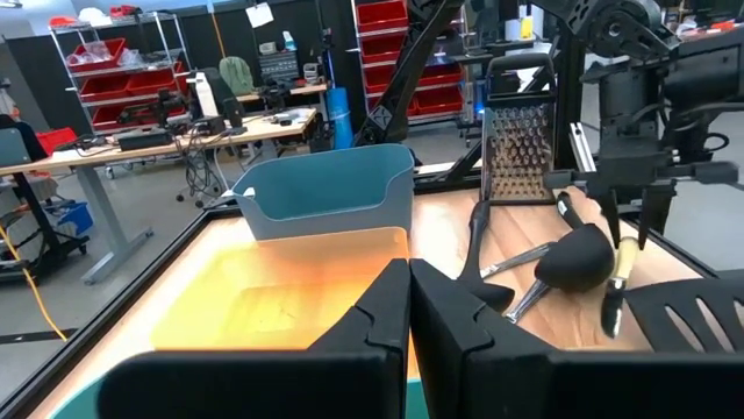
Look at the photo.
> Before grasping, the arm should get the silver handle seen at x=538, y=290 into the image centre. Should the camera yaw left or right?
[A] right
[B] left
[A] right
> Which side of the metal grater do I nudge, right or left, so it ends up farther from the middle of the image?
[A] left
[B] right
[A] left
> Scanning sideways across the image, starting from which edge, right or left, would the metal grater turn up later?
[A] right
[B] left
[B] left
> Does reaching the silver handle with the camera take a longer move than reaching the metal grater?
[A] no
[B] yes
[A] no
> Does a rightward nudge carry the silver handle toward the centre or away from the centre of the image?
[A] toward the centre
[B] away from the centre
[B] away from the centre
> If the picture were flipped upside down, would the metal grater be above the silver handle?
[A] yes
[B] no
[B] no
